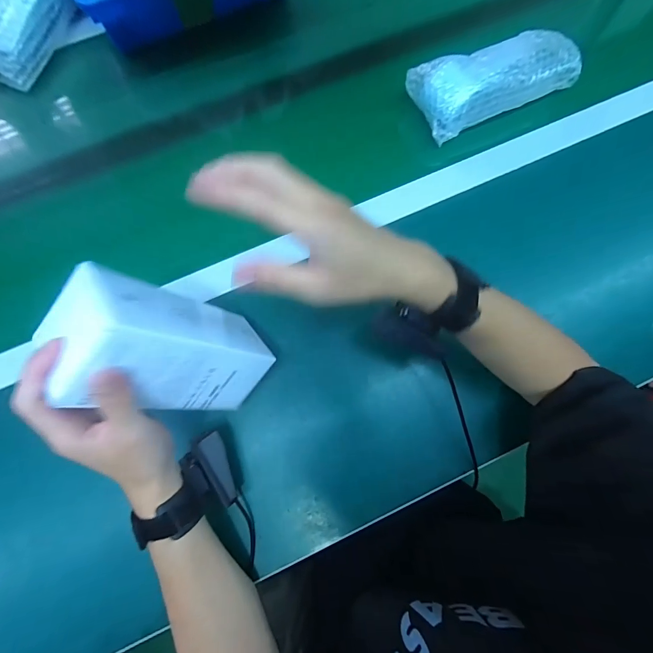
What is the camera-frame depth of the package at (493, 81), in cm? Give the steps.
Edges: (420, 109), (573, 40)
Actual span parallel to the image plane ≈ 21.8 cm
Span in pixels = sqrt((573 - 420)^2 + (109 - 40)^2) = 168 px
Focal length ≈ 340 px
Depth = focal length * actual span / span in pixels = 340 * 21.8 / 168 = 44.1 cm
